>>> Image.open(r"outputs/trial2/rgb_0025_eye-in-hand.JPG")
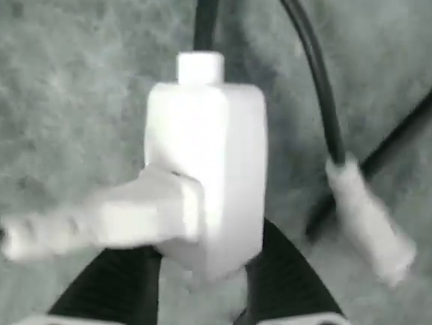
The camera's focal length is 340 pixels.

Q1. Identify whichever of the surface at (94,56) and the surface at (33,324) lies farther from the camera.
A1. surface at (94,56)

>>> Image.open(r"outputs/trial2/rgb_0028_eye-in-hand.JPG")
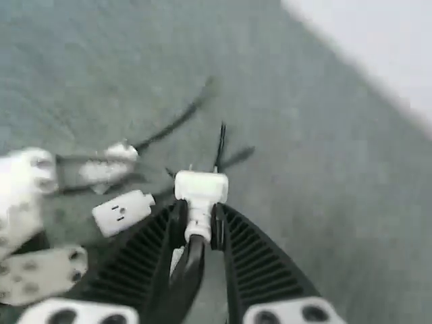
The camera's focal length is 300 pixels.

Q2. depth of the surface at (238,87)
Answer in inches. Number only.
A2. 16.0

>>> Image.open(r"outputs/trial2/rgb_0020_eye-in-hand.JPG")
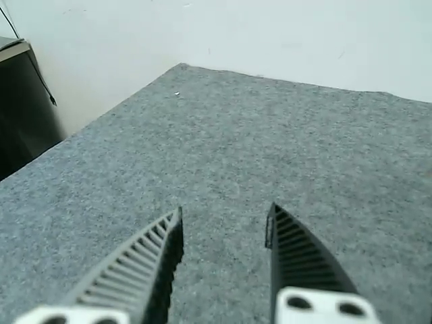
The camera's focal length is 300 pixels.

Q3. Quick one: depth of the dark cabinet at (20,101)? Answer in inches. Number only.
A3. 36.3

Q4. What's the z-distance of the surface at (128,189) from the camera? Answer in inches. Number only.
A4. 13.4

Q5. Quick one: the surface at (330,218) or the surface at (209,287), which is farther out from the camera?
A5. surface at (330,218)

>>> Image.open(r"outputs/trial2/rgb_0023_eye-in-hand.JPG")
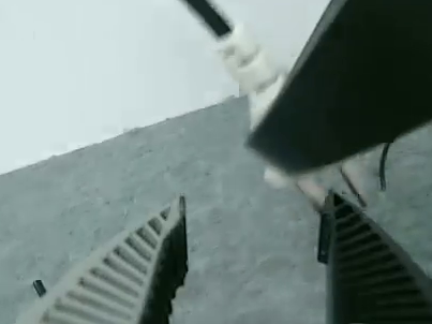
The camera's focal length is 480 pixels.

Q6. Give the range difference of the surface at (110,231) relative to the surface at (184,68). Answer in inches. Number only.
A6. -4.7

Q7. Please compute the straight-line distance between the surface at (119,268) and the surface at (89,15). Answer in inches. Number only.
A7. 15.6

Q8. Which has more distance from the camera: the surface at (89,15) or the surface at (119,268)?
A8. surface at (89,15)

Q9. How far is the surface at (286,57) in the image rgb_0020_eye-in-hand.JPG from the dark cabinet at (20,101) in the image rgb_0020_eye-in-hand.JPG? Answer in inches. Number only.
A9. 32.5

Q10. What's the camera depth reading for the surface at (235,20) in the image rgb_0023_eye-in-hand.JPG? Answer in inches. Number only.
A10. 19.7

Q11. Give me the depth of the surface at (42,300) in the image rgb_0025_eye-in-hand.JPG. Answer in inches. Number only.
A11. 5.4

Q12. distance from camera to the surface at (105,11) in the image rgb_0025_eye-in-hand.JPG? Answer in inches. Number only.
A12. 3.4

